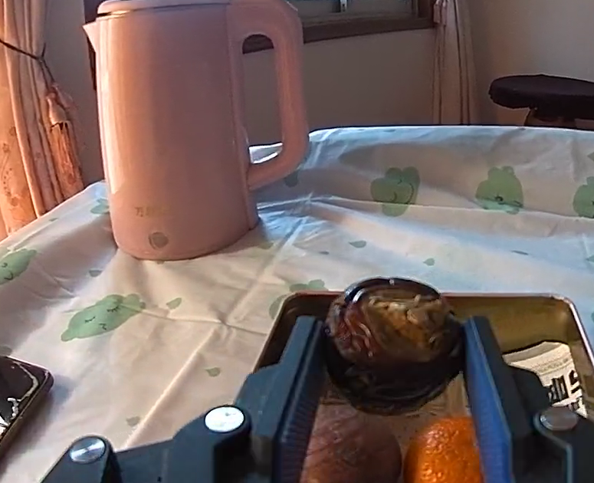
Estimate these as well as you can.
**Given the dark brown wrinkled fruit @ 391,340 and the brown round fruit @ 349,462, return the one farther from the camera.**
brown round fruit

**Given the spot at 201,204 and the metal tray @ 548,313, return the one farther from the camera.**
spot at 201,204

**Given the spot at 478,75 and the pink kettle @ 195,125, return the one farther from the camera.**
spot at 478,75

